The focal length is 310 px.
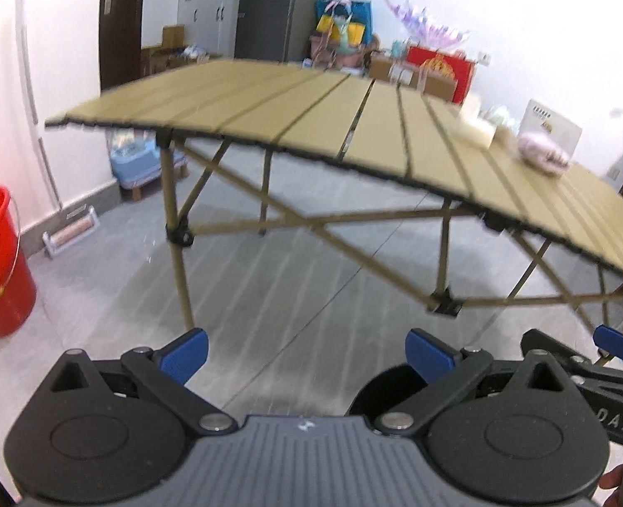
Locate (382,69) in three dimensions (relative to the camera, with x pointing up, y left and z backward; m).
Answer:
(1.036, -0.400, -1.497)

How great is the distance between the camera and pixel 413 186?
244 mm

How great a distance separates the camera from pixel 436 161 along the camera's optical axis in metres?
0.282

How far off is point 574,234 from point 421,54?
172.8 cm

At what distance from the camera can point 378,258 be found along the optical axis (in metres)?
0.941

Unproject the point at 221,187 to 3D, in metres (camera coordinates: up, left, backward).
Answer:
(0.249, 0.340, -1.119)

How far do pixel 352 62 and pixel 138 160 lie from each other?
1.665 m

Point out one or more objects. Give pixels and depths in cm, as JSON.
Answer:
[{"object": "red gift box", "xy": [439, 69], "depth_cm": 145.1}, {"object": "tan slatted folding table", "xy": [302, 102], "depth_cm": 37.8}, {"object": "blue crate", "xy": [136, 161], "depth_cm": 91.5}, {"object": "pink wrapper", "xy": [543, 152], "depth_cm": 35.2}]

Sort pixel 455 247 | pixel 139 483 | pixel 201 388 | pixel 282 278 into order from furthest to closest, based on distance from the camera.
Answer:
pixel 455 247 → pixel 282 278 → pixel 201 388 → pixel 139 483

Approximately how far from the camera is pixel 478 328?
777 millimetres

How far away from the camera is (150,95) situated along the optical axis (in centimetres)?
35.9

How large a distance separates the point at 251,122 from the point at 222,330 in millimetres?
509

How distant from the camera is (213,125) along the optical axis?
0.271m

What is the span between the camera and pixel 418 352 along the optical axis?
0.406ft

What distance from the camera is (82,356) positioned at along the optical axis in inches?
3.00

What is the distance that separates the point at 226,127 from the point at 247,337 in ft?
1.660

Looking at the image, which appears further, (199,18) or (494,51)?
(199,18)

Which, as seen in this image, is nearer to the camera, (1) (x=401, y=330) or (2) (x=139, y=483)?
(2) (x=139, y=483)
